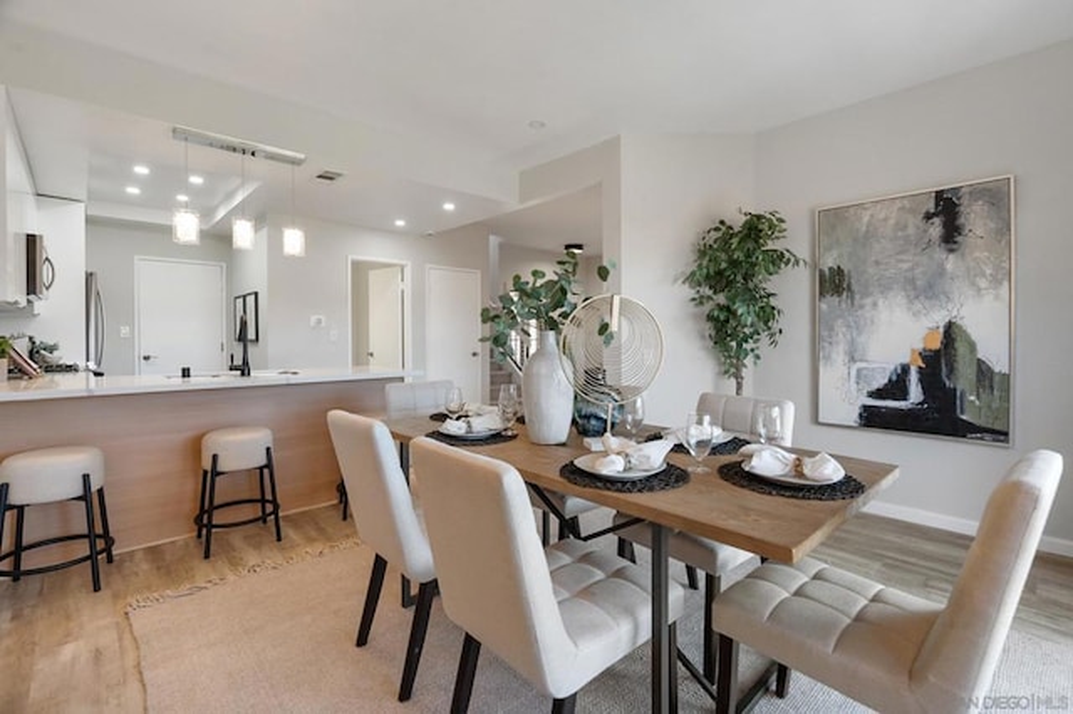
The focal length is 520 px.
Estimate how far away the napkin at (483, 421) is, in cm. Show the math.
Opposite edges: (468, 424), (501, 421)
Actual size: about 13.1 cm
Size in the image = sqrt((501 - 468)^2 + (424 - 421)^2) = 33 px
Depth = focal length * actual size / size in the image = 520 * 13.1 / 33 = 206.4 cm
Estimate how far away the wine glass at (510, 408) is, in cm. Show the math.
Opposite edges: (509, 383), (507, 433)
Actual size: about 19.7 cm
Size in the image = sqrt((509 - 507)^2 + (433 - 383)^2) = 50 px
Depth = focal length * actual size / size in the image = 520 * 19.7 / 50 = 204.9 cm
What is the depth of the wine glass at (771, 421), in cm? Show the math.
Opposite edges: (769, 403), (768, 444)
Actual size: about 12.4 cm
Size in the image = sqrt((769 - 768)^2 + (444 - 403)^2) = 41 px
Depth = focal length * actual size / size in the image = 520 * 12.4 / 41 = 157.3 cm
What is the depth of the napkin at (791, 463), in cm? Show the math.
Opposite edges: (739, 455), (844, 471)
Actual size: about 28.7 cm
Size in the image = sqrt((844 - 739)^2 + (471 - 455)^2) = 106 px
Depth = focal length * actual size / size in the image = 520 * 28.7 / 106 = 140.8 cm
